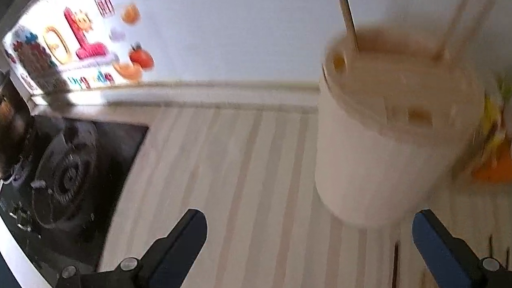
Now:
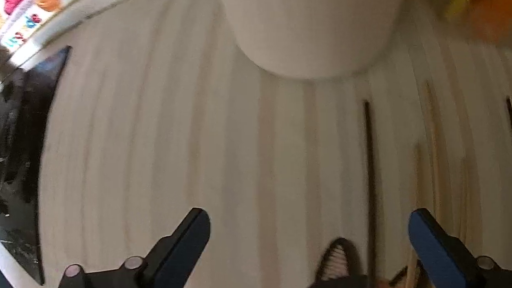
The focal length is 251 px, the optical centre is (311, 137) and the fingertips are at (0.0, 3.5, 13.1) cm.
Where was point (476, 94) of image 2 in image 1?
[468, 236]
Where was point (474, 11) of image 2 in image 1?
[478, 176]
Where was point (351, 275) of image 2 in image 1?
out of view
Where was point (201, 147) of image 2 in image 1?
[287, 260]
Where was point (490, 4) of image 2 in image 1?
[489, 173]
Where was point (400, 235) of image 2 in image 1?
out of view
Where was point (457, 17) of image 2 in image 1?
[466, 180]
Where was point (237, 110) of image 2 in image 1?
[314, 239]
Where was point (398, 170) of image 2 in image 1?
[410, 287]
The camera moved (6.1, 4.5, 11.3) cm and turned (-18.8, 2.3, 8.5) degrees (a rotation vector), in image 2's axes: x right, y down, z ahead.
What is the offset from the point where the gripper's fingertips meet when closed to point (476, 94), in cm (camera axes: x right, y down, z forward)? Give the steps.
In image 1: (468, 236)
Lens distortion: too large to triangulate
Depth by eye ≈ 18.7 cm
Right of the camera ≈ 14.8 cm
Down from the camera ≈ -3.8 cm
Offset = (right, down, depth) - fingertips = (14.8, -3.8, 18.7) - (0.0, 3.5, 13.1) = (14.8, -7.3, 5.6) cm
Between the fingers? no
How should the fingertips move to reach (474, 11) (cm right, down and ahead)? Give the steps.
In image 1: (478, 176)
Lens distortion: too large to triangulate
Depth by eye ≈ 17.8 cm
Right of the camera ≈ 15.5 cm
Down from the camera ≈ -11.9 cm
Offset = (right, down, depth) - fingertips = (15.5, -11.9, 17.8) - (0.0, 3.5, 13.1) = (15.5, -15.4, 4.7) cm
Between the fingers? no
